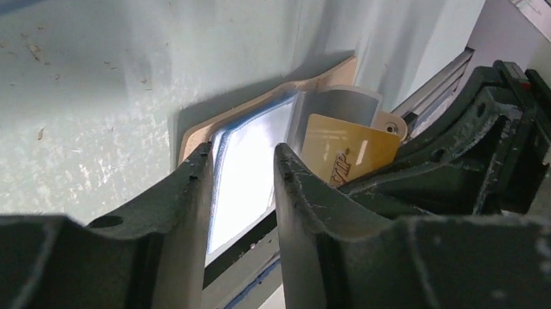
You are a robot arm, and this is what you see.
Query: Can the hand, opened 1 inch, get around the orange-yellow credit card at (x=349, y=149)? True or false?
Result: false
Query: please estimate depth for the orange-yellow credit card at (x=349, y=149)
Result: approx. 0.23 metres
